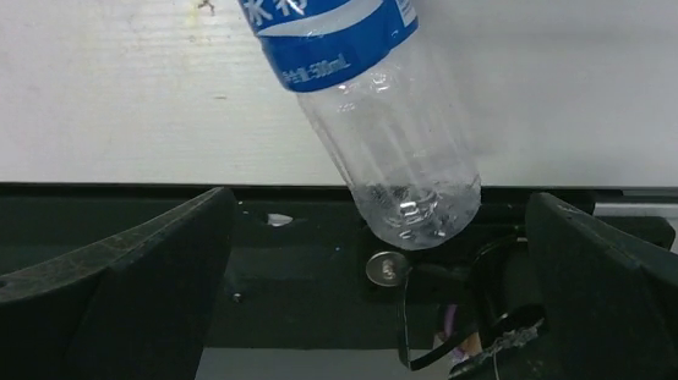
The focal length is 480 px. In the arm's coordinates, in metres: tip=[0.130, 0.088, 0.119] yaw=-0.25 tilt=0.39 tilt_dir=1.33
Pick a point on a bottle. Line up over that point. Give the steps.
Bottle: pixel (329, 10)
Spot straight below the gripper: (382, 72)
Gap right in the image ≈ -0.019 m
Gap up in the image ≈ 0.047 m
Image right, in the arm's axes = (cos(yaw), sin(yaw)) = (cos(-0.25), sin(-0.25)) = (0.969, -0.247)
Image up, in the arm's axes = (-sin(yaw), cos(yaw)) = (0.247, 0.969)
Move = gap right × image right + gap up × image up = -0.019 × (0.969, -0.247) + 0.047 × (0.247, 0.969) = (-0.007, 0.050) m
Goal = tip + move = (0.130, 0.088) + (-0.007, 0.050) = (0.123, 0.138) m
Length of the move = √((-0.007)² + 0.050²) = 0.050 m
Lined up to begin with (within 0.02 m)? 0.050 ≥ 0.02, so no
